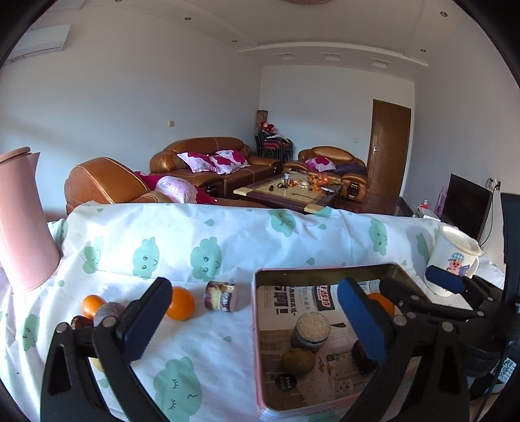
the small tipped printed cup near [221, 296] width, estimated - 33 mm
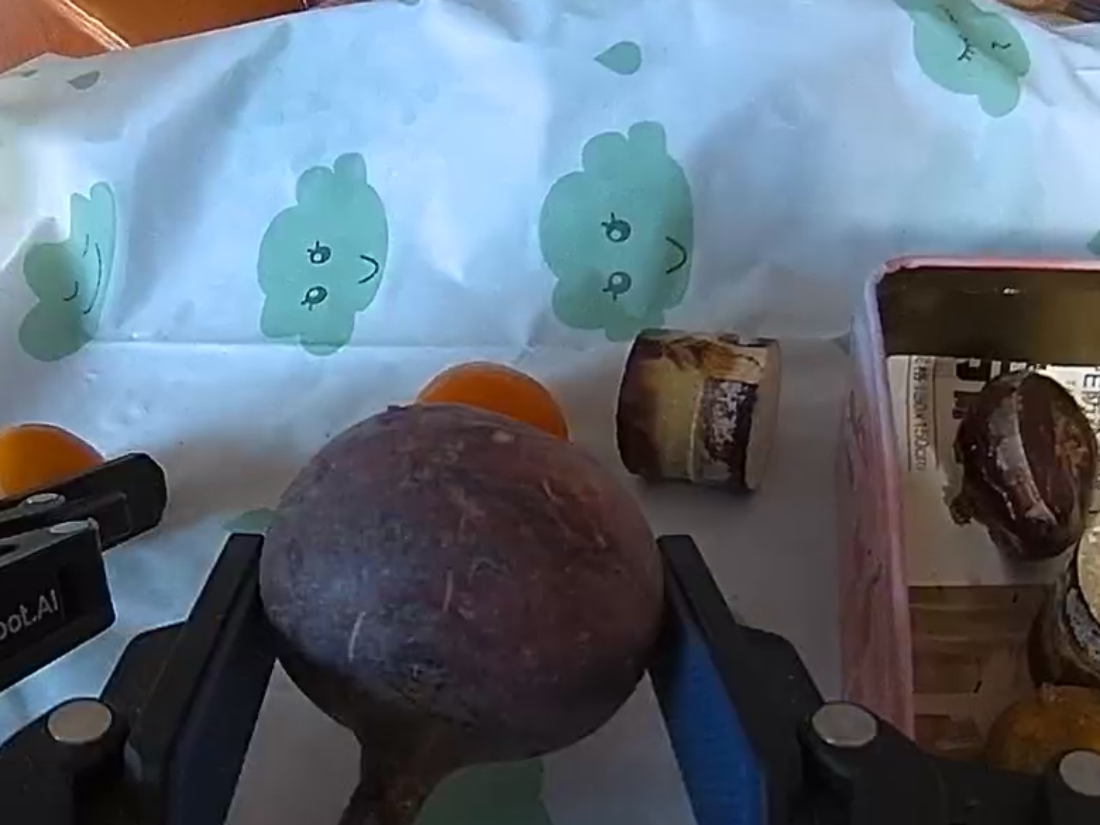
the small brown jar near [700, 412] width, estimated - 33 mm
